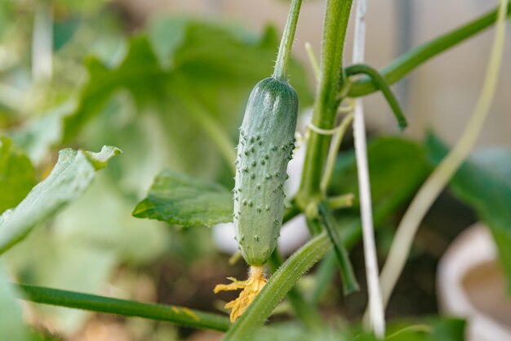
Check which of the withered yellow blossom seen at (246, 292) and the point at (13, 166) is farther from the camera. point at (13, 166)
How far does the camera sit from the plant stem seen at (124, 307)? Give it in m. 0.542
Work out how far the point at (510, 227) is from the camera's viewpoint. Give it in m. 0.748
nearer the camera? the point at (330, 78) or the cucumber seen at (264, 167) cucumber seen at (264, 167)
